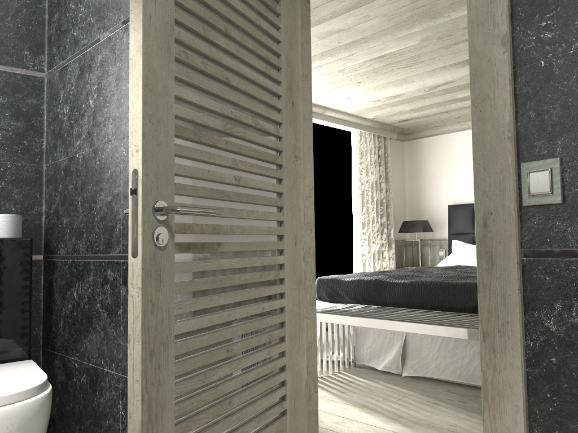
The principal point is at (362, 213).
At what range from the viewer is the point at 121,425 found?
7.40ft

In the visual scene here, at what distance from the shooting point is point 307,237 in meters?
2.52

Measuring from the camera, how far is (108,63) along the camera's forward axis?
247 centimetres

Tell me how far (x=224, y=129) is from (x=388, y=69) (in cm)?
321

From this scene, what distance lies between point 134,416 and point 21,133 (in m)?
2.30

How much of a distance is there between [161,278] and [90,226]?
50.1 inches

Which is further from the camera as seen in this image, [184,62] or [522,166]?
[184,62]

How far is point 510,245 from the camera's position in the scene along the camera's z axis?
1.49 meters

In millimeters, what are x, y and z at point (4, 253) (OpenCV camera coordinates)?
(-1937, 220, 2666)

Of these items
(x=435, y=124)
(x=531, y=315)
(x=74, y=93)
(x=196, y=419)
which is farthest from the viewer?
(x=435, y=124)

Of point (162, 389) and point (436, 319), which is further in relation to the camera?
point (436, 319)

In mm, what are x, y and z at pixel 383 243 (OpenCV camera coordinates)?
(294, 445, 7070)

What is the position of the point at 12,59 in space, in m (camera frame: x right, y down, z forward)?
(-2.09, -0.92, 2.94)

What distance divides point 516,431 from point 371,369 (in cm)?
299

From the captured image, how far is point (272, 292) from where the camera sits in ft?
7.10

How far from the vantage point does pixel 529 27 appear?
4.84ft

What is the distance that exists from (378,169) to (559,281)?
5743 mm

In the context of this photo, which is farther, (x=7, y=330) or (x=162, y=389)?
(x=7, y=330)

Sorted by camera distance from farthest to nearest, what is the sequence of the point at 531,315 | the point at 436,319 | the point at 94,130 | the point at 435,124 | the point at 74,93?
the point at 435,124
the point at 436,319
the point at 74,93
the point at 94,130
the point at 531,315

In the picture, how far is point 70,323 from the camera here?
2.68 meters

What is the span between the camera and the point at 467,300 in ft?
12.4

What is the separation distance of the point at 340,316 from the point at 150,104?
2.55 m

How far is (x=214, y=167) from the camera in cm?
185
